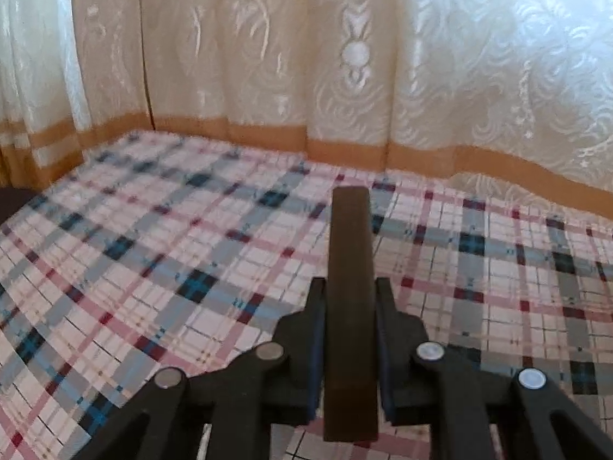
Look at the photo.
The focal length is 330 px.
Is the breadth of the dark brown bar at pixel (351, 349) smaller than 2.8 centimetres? yes
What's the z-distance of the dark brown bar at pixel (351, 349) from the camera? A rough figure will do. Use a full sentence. In camera coordinates, the dark brown bar at pixel (351, 349) has a depth of 9 centimetres.
